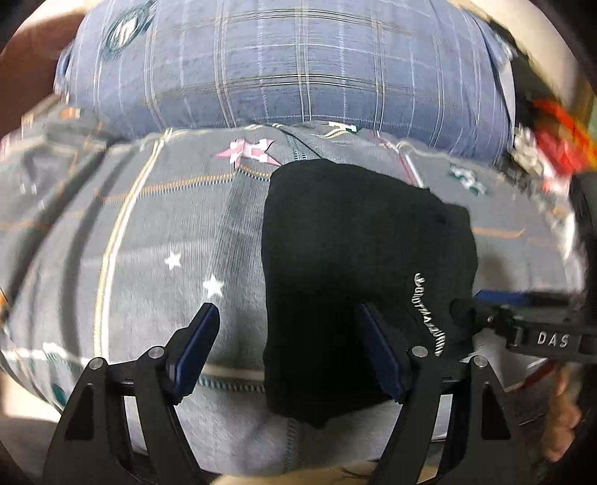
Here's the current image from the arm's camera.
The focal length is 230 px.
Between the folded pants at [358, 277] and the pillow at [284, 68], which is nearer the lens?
The folded pants.

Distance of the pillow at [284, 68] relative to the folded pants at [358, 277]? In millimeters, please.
Approximately 407mm.

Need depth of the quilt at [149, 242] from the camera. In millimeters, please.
Approximately 195mm.

